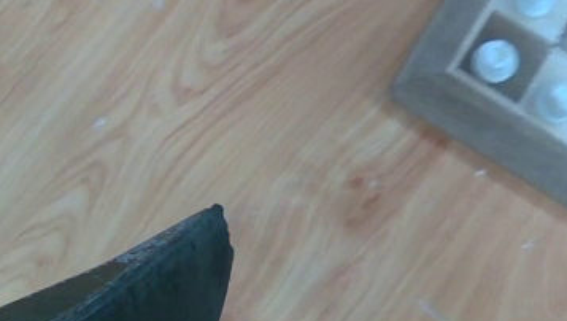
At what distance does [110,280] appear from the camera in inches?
4.26

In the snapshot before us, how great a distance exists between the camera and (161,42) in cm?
34.6

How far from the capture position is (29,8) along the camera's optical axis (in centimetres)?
36.2

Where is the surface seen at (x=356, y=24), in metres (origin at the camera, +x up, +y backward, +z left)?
(0.064, -0.323, -0.035)

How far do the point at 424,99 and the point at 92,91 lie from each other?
163 mm

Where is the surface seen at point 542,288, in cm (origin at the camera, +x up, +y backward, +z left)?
(-6.0, -30.3, -11.9)

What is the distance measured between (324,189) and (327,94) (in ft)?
0.15

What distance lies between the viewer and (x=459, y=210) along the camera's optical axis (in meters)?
0.31

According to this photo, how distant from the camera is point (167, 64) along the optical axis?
1.134ft

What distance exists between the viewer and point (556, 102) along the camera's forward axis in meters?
0.28

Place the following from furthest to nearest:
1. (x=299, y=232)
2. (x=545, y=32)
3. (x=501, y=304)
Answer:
(x=299, y=232) → (x=501, y=304) → (x=545, y=32)

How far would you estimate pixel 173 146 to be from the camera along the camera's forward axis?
34.6cm

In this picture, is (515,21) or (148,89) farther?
(148,89)

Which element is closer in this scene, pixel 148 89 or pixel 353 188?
pixel 353 188

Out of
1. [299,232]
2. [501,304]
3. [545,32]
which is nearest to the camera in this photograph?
[545,32]

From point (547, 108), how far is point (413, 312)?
0.373 feet

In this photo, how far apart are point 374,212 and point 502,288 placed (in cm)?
7.0

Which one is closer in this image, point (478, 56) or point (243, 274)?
point (478, 56)

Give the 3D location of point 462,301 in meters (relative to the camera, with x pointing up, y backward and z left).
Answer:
(-0.066, -0.313, -0.084)

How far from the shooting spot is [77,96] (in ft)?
1.17

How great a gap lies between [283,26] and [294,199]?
0.08 m

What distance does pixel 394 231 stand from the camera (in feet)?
1.05

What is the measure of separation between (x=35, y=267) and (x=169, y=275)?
0.870 ft
